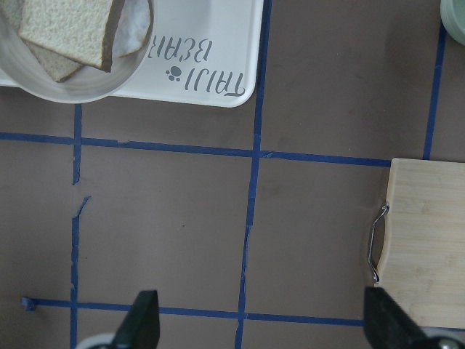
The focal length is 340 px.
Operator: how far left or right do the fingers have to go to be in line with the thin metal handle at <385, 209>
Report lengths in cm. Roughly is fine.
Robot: 20cm to the right.
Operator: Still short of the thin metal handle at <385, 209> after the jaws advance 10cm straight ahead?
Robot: Yes.
